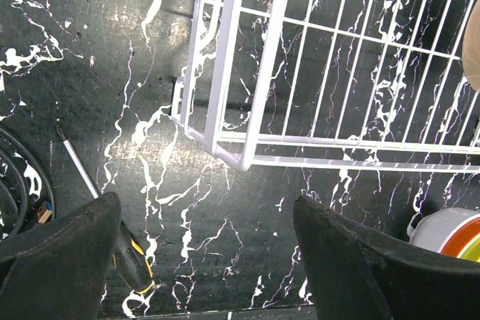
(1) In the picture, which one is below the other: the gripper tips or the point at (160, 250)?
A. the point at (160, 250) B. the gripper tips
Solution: A. the point at (160, 250)
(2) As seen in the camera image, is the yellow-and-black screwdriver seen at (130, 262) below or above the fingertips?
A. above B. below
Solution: B. below
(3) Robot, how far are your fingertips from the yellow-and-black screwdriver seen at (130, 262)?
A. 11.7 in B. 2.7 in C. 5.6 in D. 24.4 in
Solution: C. 5.6 in
